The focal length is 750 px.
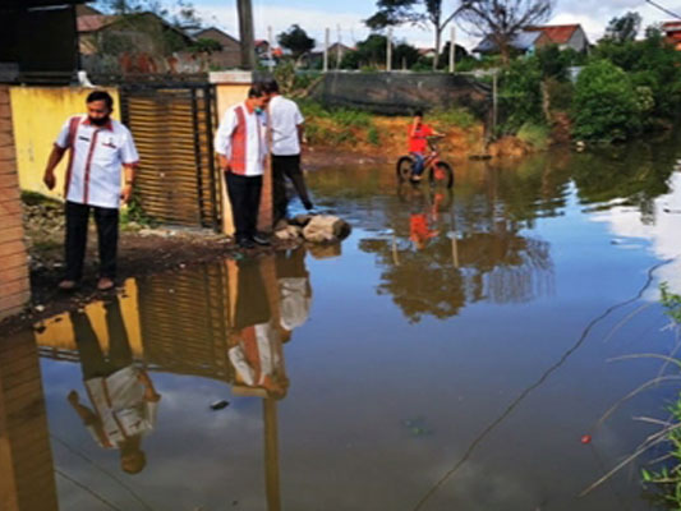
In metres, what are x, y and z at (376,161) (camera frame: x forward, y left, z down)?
(17.28, -0.82, -2.16)

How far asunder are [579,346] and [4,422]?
3.82 metres

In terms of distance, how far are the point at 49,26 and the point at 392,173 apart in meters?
7.64

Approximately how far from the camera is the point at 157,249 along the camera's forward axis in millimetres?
8033

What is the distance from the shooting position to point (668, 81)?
93.6 feet

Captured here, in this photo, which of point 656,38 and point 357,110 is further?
point 656,38

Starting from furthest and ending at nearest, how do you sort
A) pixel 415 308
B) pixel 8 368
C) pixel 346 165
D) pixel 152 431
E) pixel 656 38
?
pixel 656 38, pixel 346 165, pixel 415 308, pixel 8 368, pixel 152 431

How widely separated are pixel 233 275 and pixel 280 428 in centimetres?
323

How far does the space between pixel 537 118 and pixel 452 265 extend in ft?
44.5

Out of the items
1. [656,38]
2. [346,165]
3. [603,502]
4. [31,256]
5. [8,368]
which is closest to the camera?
[603,502]

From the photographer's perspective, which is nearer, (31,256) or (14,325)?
(14,325)

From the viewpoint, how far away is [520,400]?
4534mm

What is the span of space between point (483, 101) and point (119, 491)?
53.5 feet

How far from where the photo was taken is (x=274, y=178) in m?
9.20

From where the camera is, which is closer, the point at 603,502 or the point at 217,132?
the point at 603,502

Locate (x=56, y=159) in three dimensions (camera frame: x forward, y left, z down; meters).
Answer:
(6.21, 2.35, -0.80)

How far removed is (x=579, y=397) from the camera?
180 inches

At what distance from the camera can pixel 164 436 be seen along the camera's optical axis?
413 cm

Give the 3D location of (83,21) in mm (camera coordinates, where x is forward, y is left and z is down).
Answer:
(40699, 13914, -12704)

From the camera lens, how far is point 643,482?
3637 mm

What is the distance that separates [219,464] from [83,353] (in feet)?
6.54

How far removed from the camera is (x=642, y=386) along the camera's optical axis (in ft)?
15.0

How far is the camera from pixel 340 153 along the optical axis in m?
18.0
